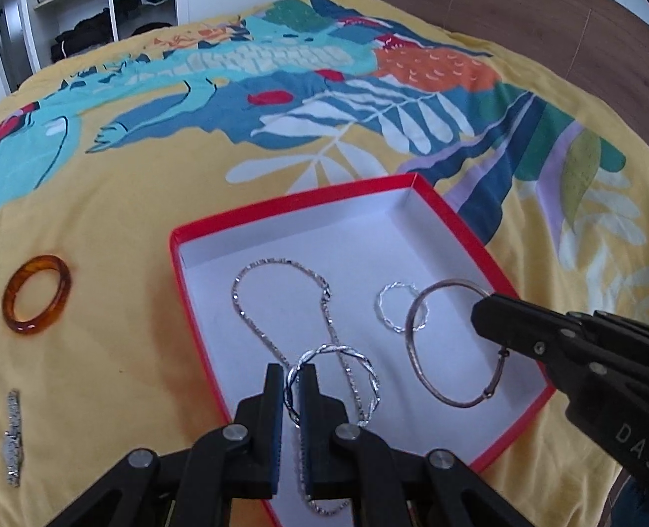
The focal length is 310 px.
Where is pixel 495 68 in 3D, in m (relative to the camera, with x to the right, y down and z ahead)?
(0.328, -0.370, 0.422)

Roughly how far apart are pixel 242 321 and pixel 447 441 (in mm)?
155

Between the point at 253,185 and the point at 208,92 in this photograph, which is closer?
the point at 253,185

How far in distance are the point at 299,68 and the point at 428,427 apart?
1.769 feet

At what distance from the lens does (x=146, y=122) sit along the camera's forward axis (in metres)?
0.31

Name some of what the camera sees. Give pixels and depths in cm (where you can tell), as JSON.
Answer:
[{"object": "silver chain necklace", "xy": [254, 326]}, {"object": "small twisted silver ring bangle", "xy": [387, 306]}, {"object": "red box", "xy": [463, 235], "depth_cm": 22.6}, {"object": "amber bangle", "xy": [38, 295]}, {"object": "thin pinkish metal bangle", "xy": [420, 355]}, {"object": "silver clip", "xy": [14, 435]}]

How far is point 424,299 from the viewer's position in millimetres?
219

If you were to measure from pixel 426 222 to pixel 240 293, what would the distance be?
0.536ft

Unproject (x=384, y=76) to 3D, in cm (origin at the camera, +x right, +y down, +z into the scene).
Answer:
(11.7, -34.5, 48.1)

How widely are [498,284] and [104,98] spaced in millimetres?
609

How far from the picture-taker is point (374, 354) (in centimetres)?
19.0

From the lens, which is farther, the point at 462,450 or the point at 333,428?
the point at 462,450

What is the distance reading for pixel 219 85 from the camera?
391 mm

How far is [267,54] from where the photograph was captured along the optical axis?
50.0cm

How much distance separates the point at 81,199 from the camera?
22.9 centimetres

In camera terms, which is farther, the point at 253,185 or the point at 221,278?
the point at 253,185

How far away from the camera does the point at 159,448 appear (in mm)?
129

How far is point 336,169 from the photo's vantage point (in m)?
0.29
